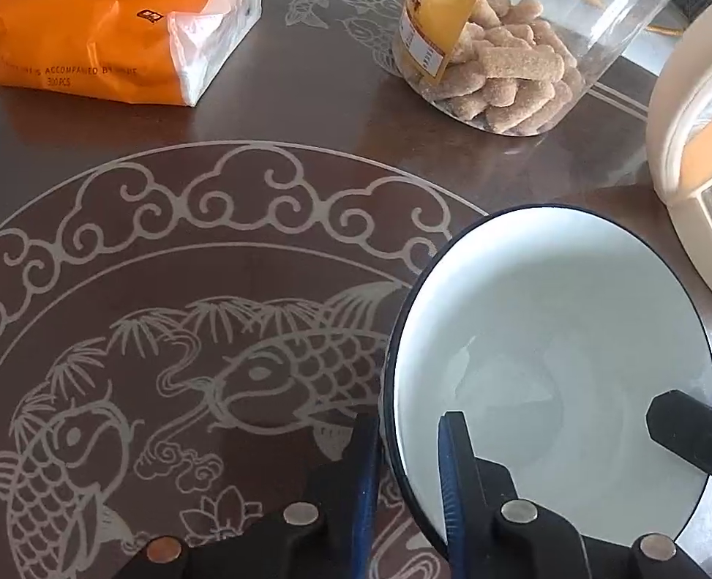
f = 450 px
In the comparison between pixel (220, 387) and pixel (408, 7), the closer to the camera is pixel (220, 387).
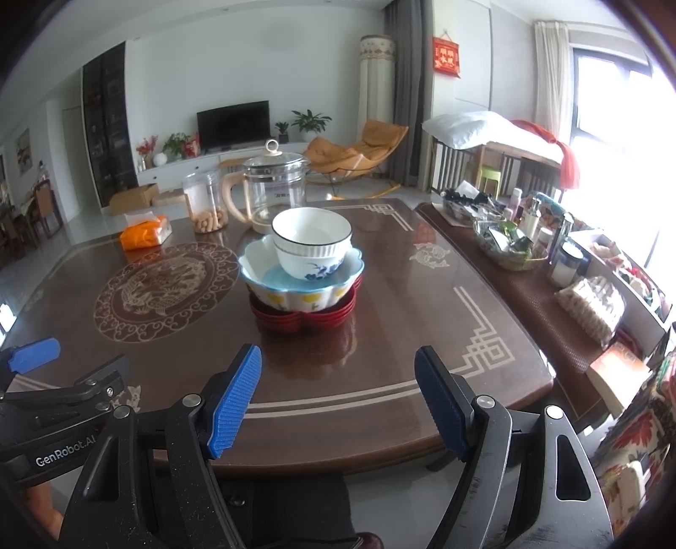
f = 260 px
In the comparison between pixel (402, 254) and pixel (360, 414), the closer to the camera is pixel (360, 414).
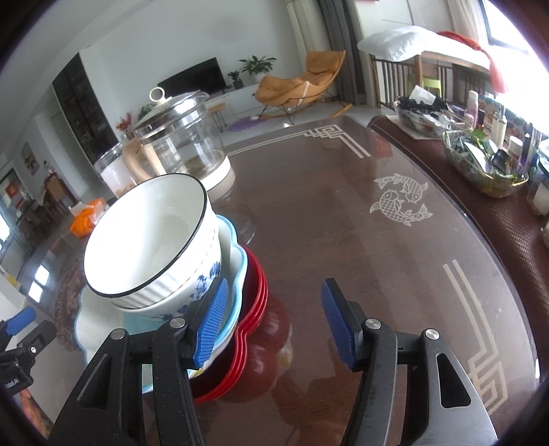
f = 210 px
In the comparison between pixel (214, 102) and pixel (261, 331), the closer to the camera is pixel (261, 331).
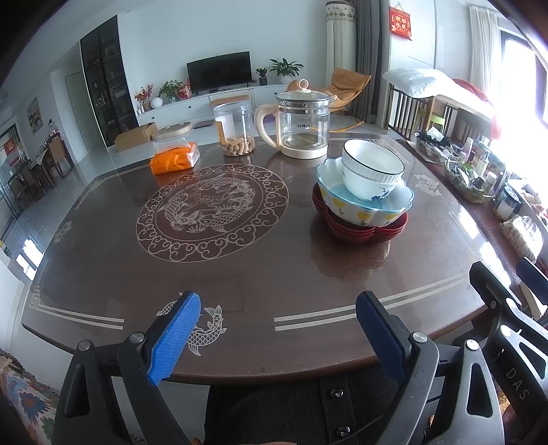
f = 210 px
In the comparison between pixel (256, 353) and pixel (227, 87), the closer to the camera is pixel (256, 353).
